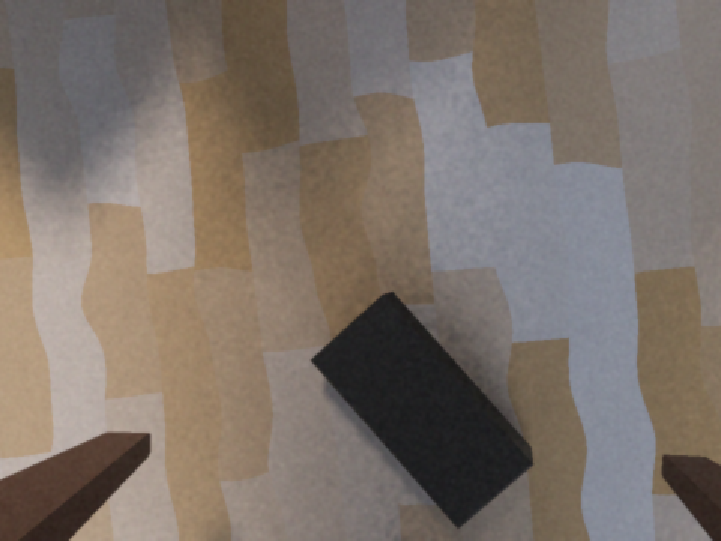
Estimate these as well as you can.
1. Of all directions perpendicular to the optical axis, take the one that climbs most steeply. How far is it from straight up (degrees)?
78°.
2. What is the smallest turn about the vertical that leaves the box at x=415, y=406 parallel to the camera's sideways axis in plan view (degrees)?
48°.
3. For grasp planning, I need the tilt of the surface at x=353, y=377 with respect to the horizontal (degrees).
0°.
